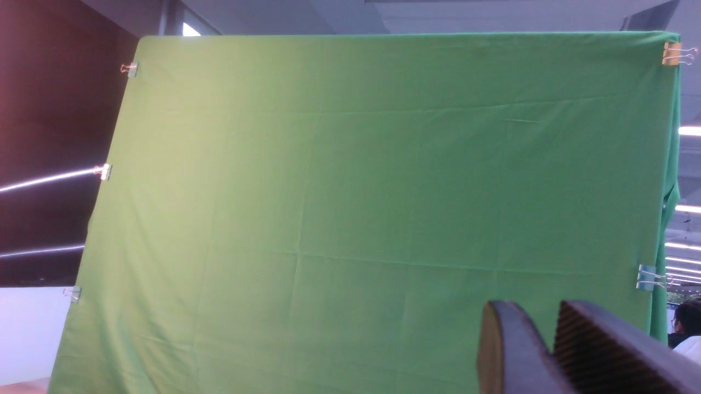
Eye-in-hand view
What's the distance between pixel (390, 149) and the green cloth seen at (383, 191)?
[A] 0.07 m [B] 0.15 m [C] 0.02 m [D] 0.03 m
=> A
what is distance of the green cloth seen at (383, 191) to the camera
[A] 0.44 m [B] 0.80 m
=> B
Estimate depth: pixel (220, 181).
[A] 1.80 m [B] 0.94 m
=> B
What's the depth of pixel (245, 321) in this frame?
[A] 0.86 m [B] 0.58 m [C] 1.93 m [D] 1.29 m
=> A
